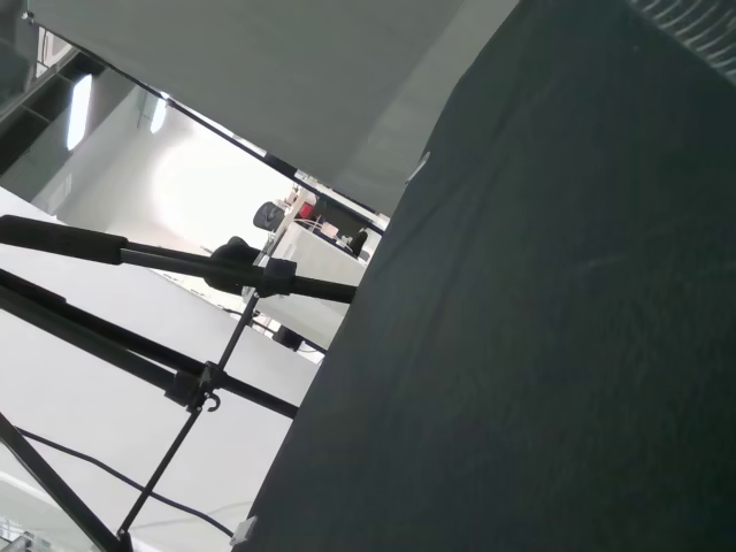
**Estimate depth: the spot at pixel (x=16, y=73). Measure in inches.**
Roughly 232.5 in.

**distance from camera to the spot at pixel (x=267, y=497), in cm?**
Roughly 52.4 cm.

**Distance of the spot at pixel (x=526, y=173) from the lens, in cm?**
Roughly 38.8 cm.

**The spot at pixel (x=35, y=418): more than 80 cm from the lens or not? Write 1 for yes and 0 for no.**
1

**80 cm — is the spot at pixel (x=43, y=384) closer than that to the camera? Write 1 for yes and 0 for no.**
0

